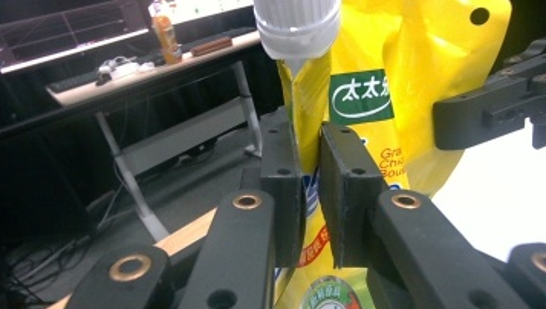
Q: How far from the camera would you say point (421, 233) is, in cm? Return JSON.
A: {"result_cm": 6.4}
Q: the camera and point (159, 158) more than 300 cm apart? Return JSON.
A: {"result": false}
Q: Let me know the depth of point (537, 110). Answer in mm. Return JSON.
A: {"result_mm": 143}
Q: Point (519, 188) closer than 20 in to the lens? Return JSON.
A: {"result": true}
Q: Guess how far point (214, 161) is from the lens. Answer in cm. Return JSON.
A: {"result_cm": 223.2}
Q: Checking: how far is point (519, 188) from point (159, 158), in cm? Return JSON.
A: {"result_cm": 164.1}
